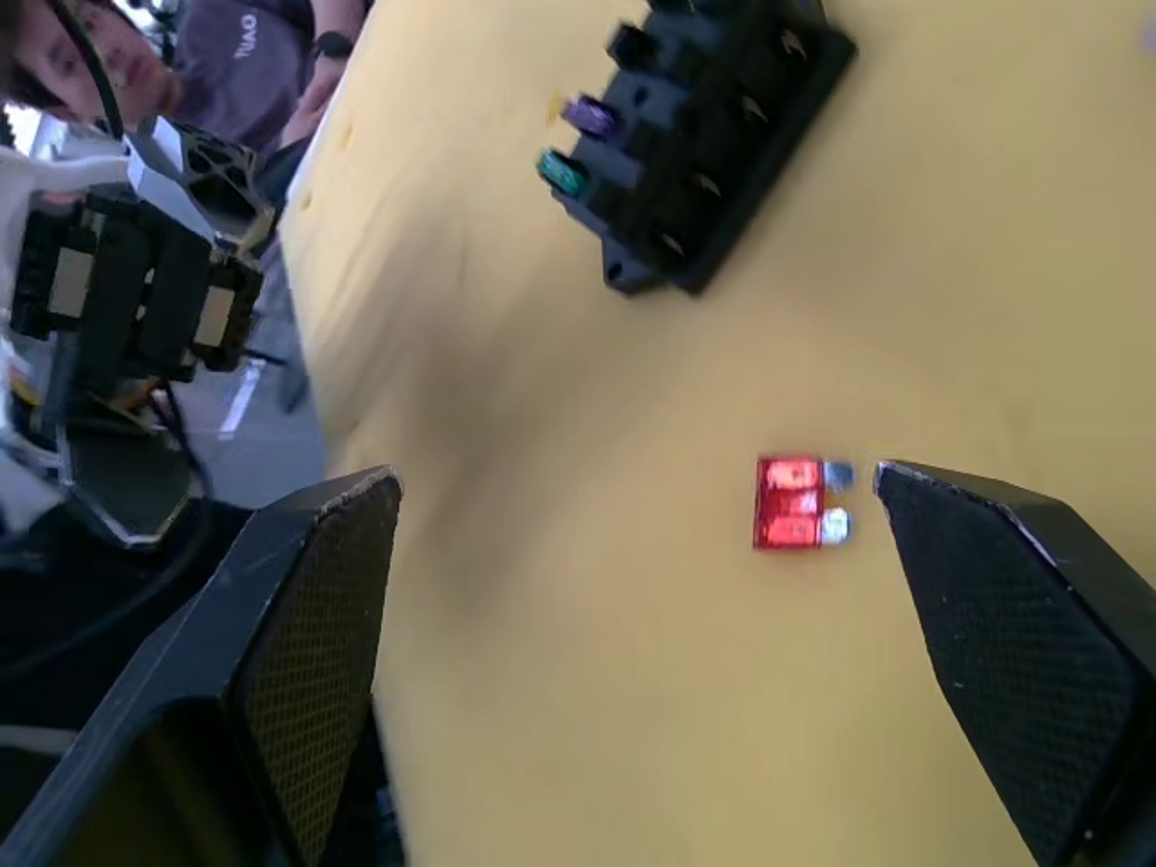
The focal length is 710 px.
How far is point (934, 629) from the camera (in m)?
0.087
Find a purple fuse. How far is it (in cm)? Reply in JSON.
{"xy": [584, 112], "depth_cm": 16.8}
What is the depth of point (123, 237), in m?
0.203
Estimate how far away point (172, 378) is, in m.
0.213
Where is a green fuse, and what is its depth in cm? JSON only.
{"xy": [564, 172], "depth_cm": 17.1}
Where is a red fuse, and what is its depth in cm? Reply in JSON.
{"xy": [792, 519], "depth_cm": 13.6}
